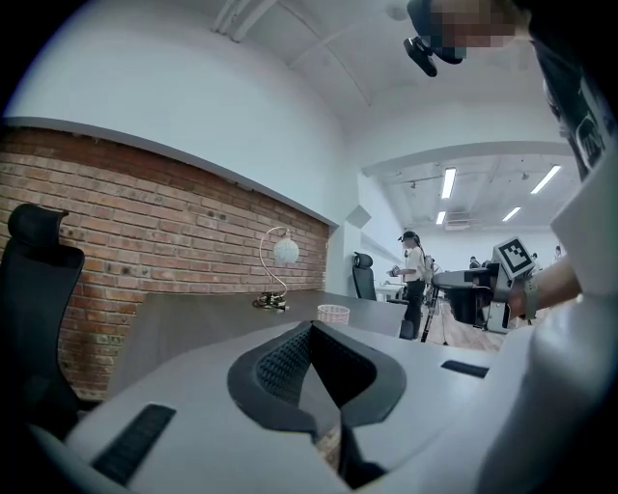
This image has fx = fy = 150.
the pen holder at pixel (333,314) distance from pixel (440,251) (metres) ... 6.64
farther one between pixel (422,211) and the pen holder at pixel (333,314) ... pixel (422,211)
camera range to pixel (413,223) (metres) ... 5.34
pixel (348,178) depth from viewpoint (metres) ... 1.53
